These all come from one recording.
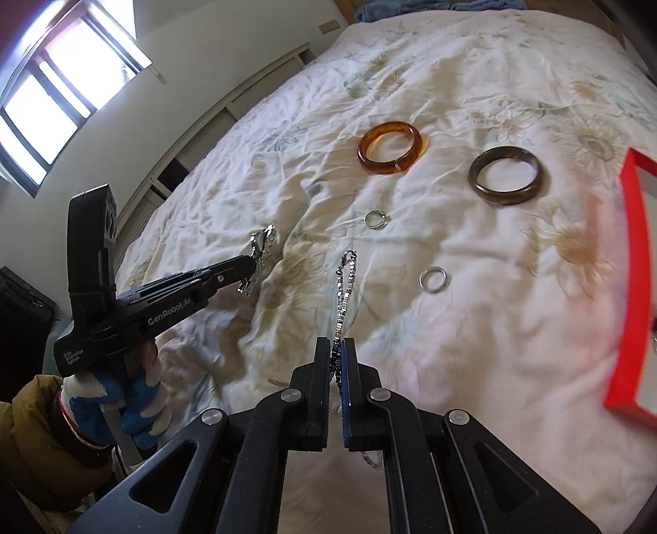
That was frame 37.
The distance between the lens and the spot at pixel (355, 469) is 0.120m.
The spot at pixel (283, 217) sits 0.267m from the camera.
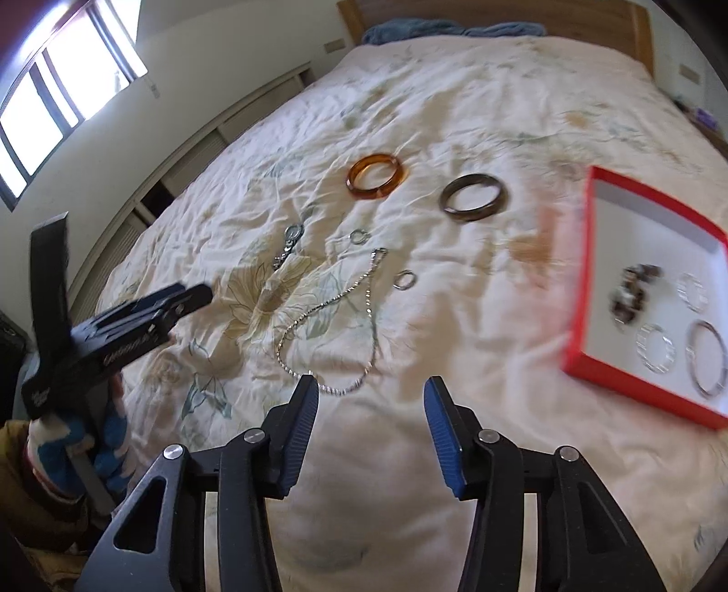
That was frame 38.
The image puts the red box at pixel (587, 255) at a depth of 0.157m.
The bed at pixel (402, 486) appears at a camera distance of 0.154m.
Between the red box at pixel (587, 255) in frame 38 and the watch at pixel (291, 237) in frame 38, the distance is 0.307m.
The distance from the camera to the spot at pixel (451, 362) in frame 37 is 0.132m.
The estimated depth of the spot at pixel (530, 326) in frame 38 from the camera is 0.186m.
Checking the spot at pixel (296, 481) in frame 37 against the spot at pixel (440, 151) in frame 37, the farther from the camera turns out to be the spot at pixel (440, 151) in frame 37.
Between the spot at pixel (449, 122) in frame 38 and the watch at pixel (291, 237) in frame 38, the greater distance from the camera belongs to the spot at pixel (449, 122) in frame 38.
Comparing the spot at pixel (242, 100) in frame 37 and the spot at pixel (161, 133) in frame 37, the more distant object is the spot at pixel (242, 100) in frame 37.
